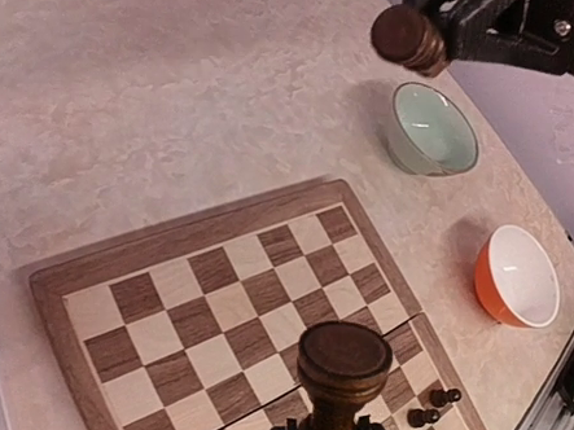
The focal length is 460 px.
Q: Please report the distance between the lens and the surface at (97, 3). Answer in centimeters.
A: 43.8
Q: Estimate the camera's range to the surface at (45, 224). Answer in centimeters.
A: 31.7
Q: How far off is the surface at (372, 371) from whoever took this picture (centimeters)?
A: 7.3
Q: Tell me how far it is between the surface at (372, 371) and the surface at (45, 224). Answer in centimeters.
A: 31.5
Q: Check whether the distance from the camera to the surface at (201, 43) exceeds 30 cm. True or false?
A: true
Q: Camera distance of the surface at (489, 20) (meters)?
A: 0.120
